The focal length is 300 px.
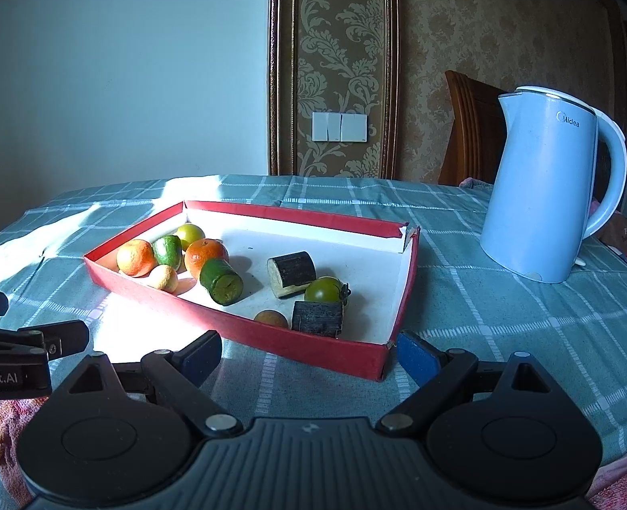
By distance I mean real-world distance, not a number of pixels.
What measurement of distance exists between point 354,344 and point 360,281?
12.2 centimetres

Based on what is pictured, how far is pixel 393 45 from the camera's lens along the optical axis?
2.507 feet

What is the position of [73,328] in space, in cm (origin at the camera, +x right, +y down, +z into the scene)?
(-13.5, 4.0, 12.5)

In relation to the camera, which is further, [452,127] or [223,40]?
[452,127]

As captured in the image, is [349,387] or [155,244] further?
[155,244]

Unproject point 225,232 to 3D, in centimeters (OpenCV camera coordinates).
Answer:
(-11.4, -2.9, 38.1)

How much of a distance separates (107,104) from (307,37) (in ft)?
2.15

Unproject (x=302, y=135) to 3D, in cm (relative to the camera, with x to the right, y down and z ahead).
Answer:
(-3.3, -35.6, 84.2)

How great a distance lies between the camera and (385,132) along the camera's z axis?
89.6cm

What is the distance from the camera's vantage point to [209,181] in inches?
24.19

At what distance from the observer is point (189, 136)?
0.82m

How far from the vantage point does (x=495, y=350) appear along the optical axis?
0.21m

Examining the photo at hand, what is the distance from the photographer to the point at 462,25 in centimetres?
80.7

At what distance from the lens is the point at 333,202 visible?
50.2cm

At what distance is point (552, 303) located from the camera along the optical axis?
253 mm

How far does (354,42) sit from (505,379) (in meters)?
0.96

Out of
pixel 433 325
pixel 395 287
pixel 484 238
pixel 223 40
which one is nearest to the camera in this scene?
pixel 433 325

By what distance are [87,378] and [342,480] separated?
0.08 m

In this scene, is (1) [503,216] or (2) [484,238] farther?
(2) [484,238]

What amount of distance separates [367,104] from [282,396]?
2.922 ft

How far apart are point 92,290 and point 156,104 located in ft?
2.42

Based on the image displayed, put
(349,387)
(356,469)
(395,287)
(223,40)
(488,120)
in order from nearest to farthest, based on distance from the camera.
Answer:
(356,469), (349,387), (395,287), (223,40), (488,120)

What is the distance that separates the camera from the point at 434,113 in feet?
3.14
